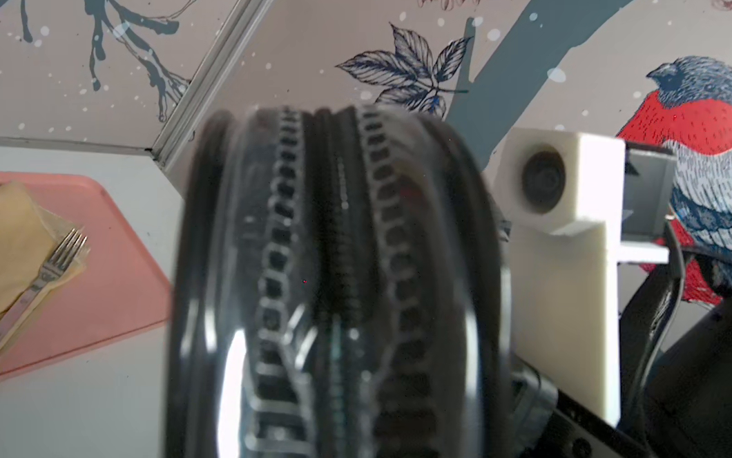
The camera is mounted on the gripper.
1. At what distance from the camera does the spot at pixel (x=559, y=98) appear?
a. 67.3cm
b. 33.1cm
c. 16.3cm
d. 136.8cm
a
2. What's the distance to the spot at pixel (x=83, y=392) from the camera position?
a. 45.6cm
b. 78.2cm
a
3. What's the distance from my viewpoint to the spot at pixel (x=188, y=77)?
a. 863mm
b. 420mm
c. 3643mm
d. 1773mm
a
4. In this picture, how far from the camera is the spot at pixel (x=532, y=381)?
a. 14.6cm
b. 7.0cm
a
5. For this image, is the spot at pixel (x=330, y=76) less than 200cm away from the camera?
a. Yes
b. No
a
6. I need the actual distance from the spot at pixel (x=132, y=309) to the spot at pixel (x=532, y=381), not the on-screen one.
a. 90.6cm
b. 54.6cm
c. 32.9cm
b
